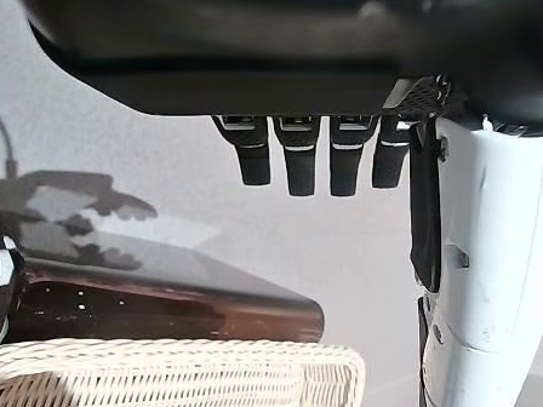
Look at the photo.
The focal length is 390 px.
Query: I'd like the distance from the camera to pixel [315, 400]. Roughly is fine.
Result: The depth is 40 centimeters.
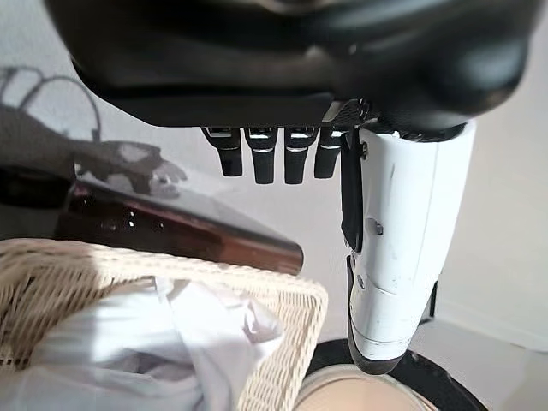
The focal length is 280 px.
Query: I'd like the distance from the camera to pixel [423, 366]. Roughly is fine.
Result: The depth is 47 centimeters.
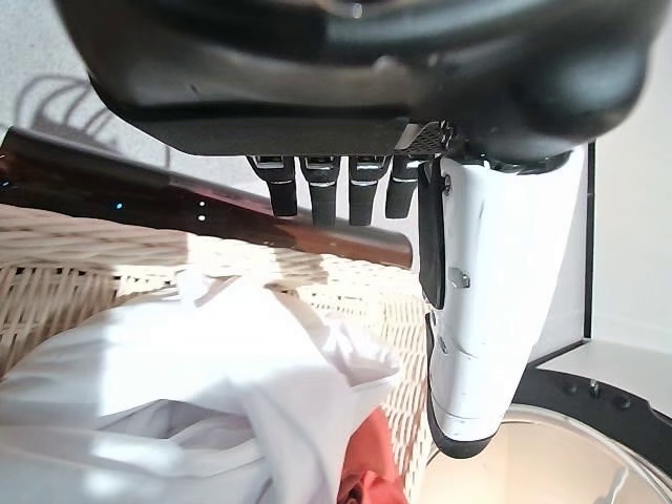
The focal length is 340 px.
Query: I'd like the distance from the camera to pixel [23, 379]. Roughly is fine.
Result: The depth is 14 centimeters.
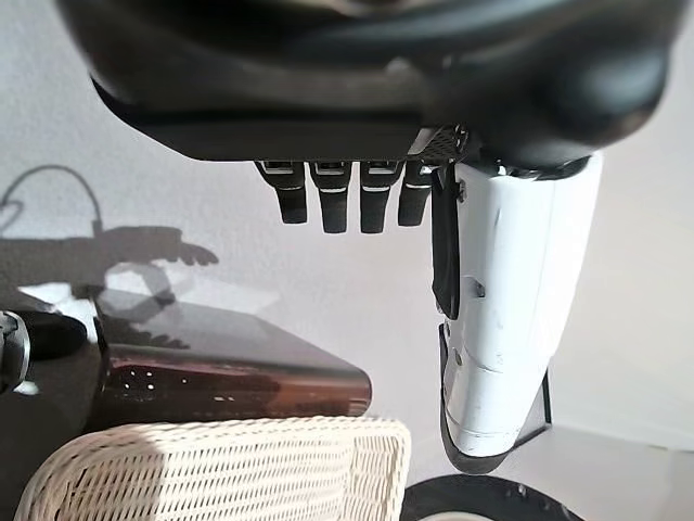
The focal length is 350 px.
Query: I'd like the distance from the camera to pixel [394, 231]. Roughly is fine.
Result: The depth is 94 centimeters.
